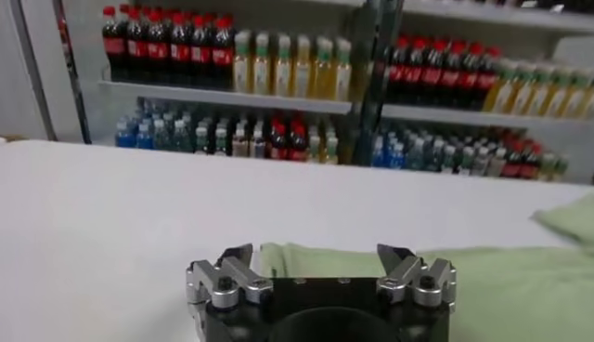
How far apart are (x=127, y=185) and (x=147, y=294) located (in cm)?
17.0

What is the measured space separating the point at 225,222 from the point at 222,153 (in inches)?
35.57

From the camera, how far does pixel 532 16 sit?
3.396 ft

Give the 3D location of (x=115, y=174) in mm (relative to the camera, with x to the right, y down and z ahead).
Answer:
(-223, -2, 374)

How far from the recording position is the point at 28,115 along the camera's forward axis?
5.107 feet

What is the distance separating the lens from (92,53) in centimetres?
106.0

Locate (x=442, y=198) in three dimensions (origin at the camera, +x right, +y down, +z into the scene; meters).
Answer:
(0.192, 0.029, 0.403)

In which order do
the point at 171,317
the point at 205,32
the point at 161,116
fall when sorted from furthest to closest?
1. the point at 161,116
2. the point at 205,32
3. the point at 171,317

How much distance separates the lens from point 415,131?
4.416 ft

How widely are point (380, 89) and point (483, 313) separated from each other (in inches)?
34.88

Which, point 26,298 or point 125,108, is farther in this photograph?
point 125,108

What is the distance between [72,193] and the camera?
1.091 ft

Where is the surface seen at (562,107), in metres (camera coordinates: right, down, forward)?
(1.029, -0.265, 1.175)

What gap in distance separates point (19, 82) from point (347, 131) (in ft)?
5.345

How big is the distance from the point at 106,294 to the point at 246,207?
15.2 cm

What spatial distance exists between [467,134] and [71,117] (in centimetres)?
199.9

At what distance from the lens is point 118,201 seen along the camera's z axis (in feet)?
1.081

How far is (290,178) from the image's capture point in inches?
16.04

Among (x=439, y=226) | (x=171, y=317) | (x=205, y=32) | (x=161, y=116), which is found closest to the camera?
(x=171, y=317)

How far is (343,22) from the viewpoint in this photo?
1.270 meters

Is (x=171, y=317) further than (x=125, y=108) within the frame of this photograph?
No

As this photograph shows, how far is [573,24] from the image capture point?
41.75 inches

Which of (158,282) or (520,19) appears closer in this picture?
(158,282)
